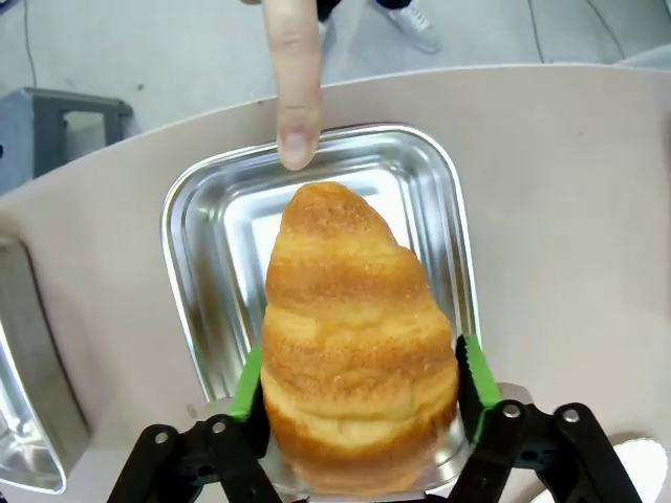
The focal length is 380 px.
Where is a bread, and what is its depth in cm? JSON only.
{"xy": [351, 335], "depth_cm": 10.0}
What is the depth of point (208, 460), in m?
0.090
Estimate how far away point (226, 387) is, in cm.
17.9
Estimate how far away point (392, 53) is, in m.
1.027
